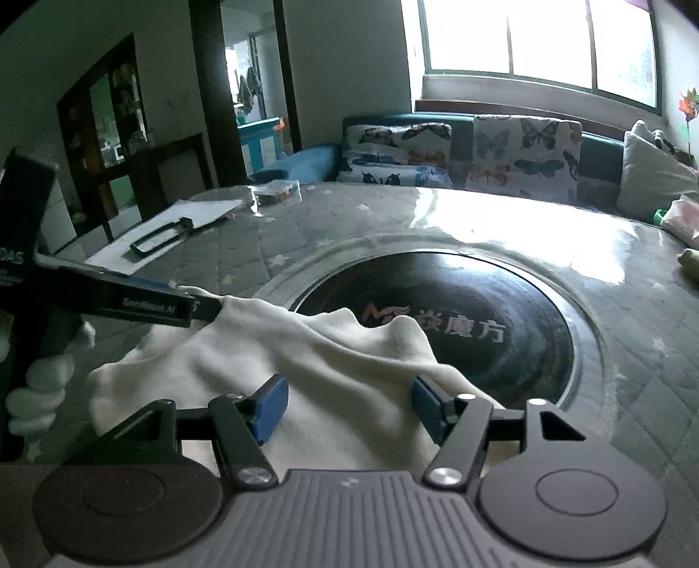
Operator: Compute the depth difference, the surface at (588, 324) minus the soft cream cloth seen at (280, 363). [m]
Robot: Approximately 0.03 m.
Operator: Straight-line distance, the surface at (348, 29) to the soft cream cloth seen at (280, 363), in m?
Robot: Just about 2.09 m.
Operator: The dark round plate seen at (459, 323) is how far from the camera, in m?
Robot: Estimated at 0.24 m.
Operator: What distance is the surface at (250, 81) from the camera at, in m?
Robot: It's 3.09 m away.
